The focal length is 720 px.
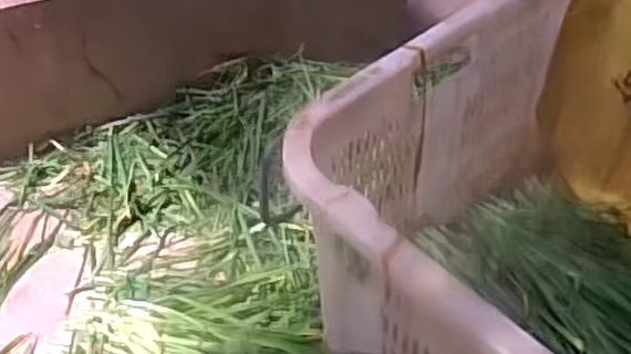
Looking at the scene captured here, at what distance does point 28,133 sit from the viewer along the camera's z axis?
107.5 centimetres

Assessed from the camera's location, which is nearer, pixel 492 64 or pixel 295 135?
pixel 295 135

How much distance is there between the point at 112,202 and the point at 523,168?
1.840 ft

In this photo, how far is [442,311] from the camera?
51.4 cm

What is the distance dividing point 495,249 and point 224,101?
470 millimetres

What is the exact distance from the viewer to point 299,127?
24.62 inches

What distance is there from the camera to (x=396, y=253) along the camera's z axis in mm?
533

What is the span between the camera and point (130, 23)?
3.300 feet

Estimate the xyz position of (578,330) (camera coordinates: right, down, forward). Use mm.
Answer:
(260, 152, 796)

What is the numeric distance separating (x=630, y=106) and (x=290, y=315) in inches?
17.80

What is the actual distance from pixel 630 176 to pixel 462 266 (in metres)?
0.26

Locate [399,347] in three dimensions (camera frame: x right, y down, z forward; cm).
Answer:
(6.7, 14.4, 64.6)

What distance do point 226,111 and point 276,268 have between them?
0.948 ft

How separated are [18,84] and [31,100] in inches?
1.43

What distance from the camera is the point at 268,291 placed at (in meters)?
0.90

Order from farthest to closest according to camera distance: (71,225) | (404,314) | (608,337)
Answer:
(71,225) > (608,337) > (404,314)

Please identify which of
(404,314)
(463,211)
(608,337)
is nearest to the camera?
(404,314)

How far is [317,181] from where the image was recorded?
0.58 metres

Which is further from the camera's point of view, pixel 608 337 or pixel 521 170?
pixel 521 170

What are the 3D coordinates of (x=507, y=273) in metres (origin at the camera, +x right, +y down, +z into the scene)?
(0.198, 0.100, 0.818)

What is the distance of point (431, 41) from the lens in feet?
2.33

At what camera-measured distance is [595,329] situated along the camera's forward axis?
0.80 m

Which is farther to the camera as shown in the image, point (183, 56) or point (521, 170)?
point (183, 56)
